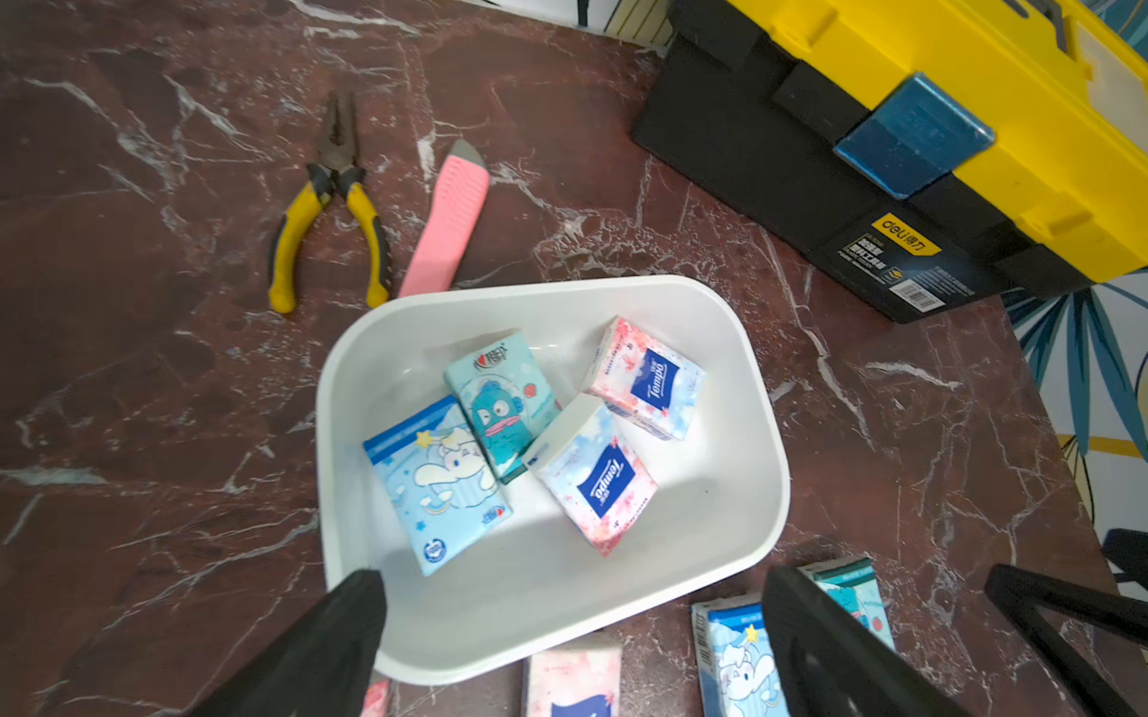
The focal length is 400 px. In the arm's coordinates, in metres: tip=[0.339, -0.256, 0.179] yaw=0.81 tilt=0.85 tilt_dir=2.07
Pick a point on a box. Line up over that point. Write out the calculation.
Box: pixel (772, 446)
Going straight down, the gripper lands at: (484, 536)
Gap right in the image: about 0.165 m
Gap up in the image: about 0.048 m
Image right, in the arm's axes = (cos(yaw), sin(yaw)) = (cos(0.81), sin(0.81)) = (0.689, 0.724)
Image up, in the arm's axes = (-sin(yaw), cos(yaw)) = (-0.724, 0.689)
Move = gap right * image right + gap up * image up = 0.165 * (0.689, 0.724) + 0.048 * (-0.724, 0.689) = (0.079, 0.153) m
Target = tip + move = (0.339, -0.256) + (0.079, 0.153) = (0.418, -0.103) m
Length of the move = sqrt(0.079^2 + 0.153^2) = 0.172 m
Lined up to begin with (within 0.02 m)? 0.172 >= 0.02, so no
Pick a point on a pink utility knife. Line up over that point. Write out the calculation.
Pink utility knife: pixel (443, 217)
Going straight down, the gripper lands at: (484, 536)
Gap right in the image: about -0.042 m
Gap up in the image: about 0.192 m
Image right, in the arm's axes = (cos(yaw), sin(yaw)) = (cos(0.81), sin(0.81)) = (0.689, 0.724)
Image up, in the arm's axes = (-sin(yaw), cos(yaw)) = (-0.724, 0.689)
Move = gap right * image right + gap up * image up = -0.042 * (0.689, 0.724) + 0.192 * (-0.724, 0.689) = (-0.168, 0.102) m
Target = tip + move = (0.339, -0.256) + (-0.168, 0.102) = (0.171, -0.154) m
Length of the move = sqrt((-0.168)^2 + 0.102^2) = 0.197 m
Lined up to begin with (within 0.02 m)? 0.197 >= 0.02, so no
